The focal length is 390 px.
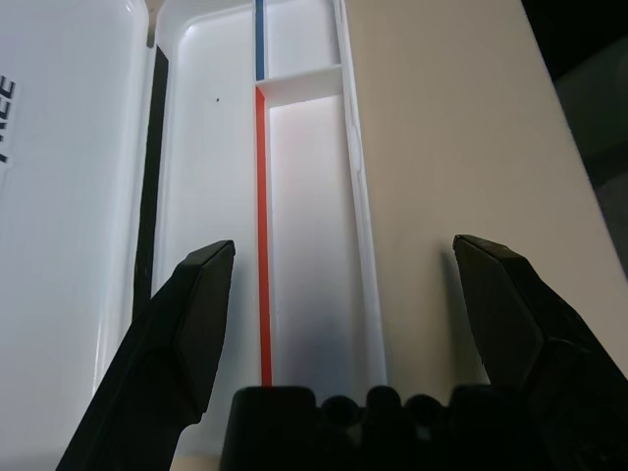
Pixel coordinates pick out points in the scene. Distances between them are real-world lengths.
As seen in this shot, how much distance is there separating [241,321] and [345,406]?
0.269 ft

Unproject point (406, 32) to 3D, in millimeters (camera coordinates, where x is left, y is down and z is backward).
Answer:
(-41, -90, -170)

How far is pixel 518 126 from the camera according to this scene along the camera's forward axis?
0.147 metres

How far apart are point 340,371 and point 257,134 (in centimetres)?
9.9

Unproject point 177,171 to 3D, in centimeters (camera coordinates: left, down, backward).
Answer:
(5.8, -2.8, -16.3)

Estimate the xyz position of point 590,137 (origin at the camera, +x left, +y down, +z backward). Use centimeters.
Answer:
(-21.3, -7.7, -29.8)

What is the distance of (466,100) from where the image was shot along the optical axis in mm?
154

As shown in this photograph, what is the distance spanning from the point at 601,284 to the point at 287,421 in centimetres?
11.7

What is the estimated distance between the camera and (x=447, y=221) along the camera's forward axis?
0.140 metres

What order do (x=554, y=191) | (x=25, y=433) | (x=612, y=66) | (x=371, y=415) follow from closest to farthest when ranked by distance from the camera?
(x=371, y=415), (x=25, y=433), (x=554, y=191), (x=612, y=66)

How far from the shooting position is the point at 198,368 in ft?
0.287

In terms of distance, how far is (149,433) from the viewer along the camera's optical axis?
0.235ft

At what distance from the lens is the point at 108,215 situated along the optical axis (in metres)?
0.146

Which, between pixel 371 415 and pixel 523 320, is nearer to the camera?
pixel 371 415

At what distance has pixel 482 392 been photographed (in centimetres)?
6.3

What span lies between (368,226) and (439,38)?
9.1cm

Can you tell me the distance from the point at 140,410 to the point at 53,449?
0.235 feet

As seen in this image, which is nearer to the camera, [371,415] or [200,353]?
[371,415]

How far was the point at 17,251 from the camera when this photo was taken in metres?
0.120

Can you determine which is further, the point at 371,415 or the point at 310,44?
the point at 310,44

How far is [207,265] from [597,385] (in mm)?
85

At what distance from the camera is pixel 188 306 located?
0.282 ft

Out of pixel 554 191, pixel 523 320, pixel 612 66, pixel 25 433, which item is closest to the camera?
pixel 523 320
